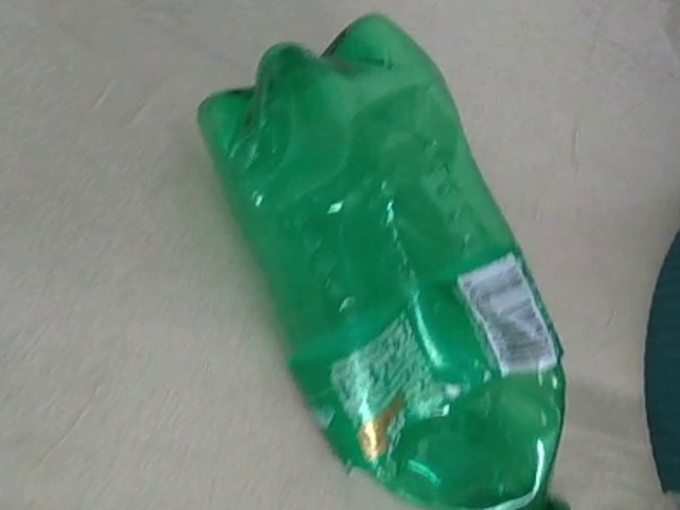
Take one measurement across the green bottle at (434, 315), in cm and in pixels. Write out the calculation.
True size ≈ 6.4 cm
Edge pixels: (296, 376), (528, 275)
Size in pixels = √((528 − 296)² + (376 − 275)²) = 253 px
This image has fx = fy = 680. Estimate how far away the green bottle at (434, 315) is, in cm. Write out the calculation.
Depth = focal length × true size / size in pixels = 680 × 6.4 / 253 = 17.2 cm
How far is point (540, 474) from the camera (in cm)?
18.1
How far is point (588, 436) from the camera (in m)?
0.23
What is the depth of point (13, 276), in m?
0.16
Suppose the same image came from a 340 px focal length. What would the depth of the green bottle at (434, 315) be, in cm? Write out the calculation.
Depth = focal length × true size / size in pixels = 340 × 6.4 / 253 = 8.6 cm
